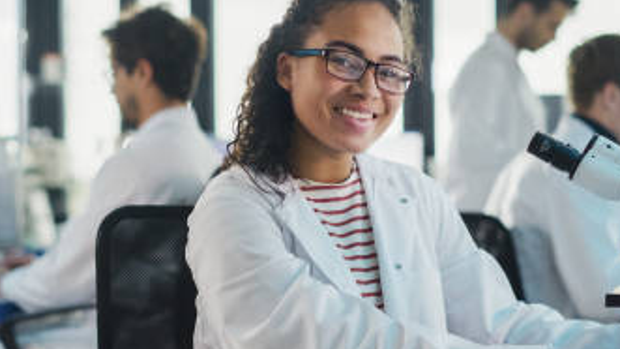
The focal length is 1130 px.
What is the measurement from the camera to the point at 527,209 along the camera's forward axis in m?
2.93

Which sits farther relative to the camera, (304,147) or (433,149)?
(433,149)

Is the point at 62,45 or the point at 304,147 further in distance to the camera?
the point at 62,45

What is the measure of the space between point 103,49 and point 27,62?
400 centimetres

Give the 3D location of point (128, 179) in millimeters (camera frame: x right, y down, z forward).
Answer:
(-440, 11, 2725)

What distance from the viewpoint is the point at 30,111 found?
708 cm

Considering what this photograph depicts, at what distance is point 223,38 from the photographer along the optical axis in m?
6.51

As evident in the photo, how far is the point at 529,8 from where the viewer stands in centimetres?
434

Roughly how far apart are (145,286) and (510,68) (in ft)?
9.27

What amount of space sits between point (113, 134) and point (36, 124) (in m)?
0.76

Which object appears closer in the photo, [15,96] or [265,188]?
[265,188]

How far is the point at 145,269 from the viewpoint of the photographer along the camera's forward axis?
1.90 meters

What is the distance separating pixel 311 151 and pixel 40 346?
4.30 ft

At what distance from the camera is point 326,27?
5.87ft

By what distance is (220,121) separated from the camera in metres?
6.49

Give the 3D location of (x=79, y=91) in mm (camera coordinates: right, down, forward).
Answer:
(-1421, -513, 6961)

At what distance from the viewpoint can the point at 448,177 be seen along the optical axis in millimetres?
4463

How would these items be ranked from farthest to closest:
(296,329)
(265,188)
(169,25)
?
(169,25)
(265,188)
(296,329)

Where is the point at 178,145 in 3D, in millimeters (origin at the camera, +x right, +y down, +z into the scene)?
(-326, -72, 2803)

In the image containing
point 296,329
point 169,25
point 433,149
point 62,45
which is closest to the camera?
point 296,329

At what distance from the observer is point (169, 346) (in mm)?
1891

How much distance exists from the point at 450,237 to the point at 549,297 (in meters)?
0.97

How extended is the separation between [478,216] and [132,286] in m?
0.78
